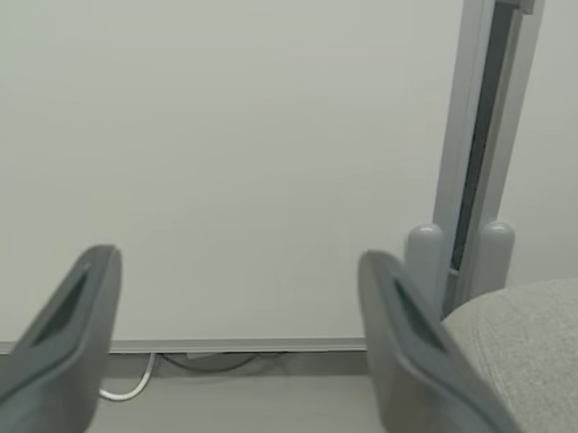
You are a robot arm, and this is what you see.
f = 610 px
For pixel column 358, row 404 versus pixel column 77, row 43, closer to the camera is pixel column 77, row 43.
As far as I can tell, pixel column 206, row 149 is 63.2 cm from the camera.
Between pixel column 61, row 83 and pixel column 550, row 228, the object deeper in the scene is pixel column 550, row 228.
The z-distance from the camera to pixel column 269, row 84 is 60.5 cm.
